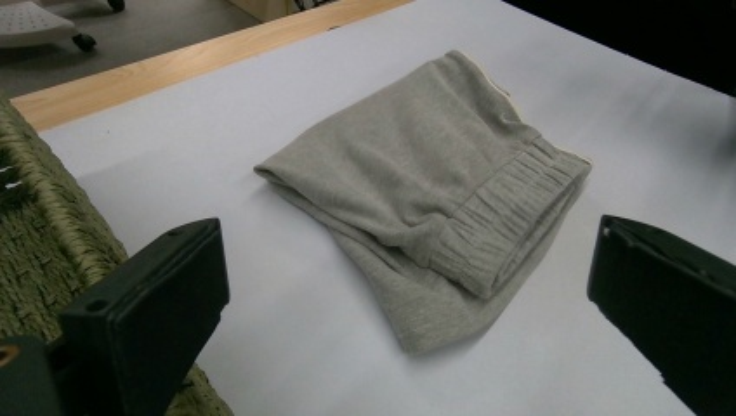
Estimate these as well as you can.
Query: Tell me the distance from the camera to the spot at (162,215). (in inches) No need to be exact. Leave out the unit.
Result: 10
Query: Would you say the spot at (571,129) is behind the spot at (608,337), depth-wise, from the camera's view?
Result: Yes
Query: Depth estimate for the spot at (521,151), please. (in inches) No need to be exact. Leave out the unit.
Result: 12
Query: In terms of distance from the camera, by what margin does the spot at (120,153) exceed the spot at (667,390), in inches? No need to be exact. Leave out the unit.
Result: 3
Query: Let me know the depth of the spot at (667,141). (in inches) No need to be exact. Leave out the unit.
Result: 15
